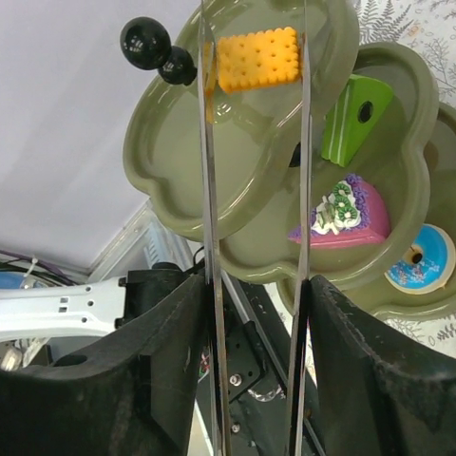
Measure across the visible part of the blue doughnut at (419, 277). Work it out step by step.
Actual size: about 6.5 cm
Edge pixels: (404, 292), (448, 237)
Size in the image = sqrt((448 - 404)^2 + (292 - 237)^2) = 70 px
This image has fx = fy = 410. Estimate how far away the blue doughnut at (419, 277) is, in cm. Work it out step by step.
Depth = focal length * actual size / size in the image = 410 * 6.5 / 70 = 38.1 cm
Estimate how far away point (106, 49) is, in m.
0.553
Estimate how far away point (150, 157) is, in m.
0.328
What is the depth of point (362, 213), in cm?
28.1
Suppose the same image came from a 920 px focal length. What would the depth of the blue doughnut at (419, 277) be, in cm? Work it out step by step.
Depth = focal length * actual size / size in the image = 920 * 6.5 / 70 = 85.4 cm
